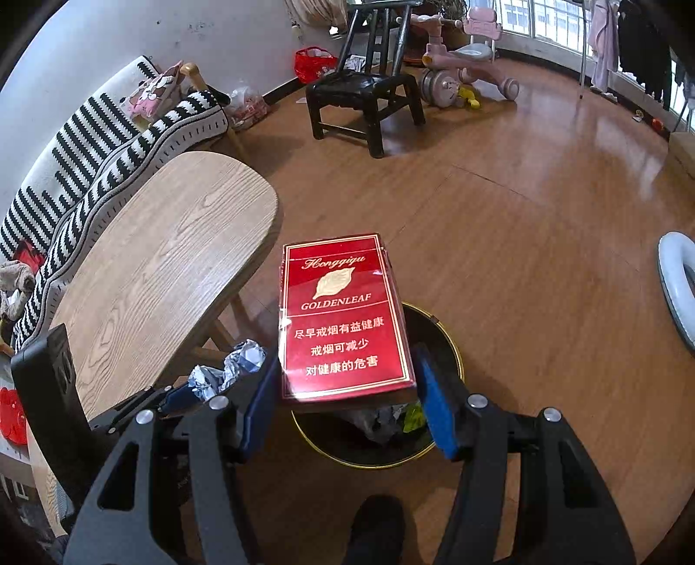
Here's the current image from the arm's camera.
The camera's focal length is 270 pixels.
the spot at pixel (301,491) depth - 48.5 centimetres
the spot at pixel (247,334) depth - 71.5 centimetres
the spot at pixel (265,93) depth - 156.3 centimetres
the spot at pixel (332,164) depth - 101.8 centimetres
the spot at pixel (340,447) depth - 34.7 centimetres
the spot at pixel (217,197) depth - 31.2 centimetres
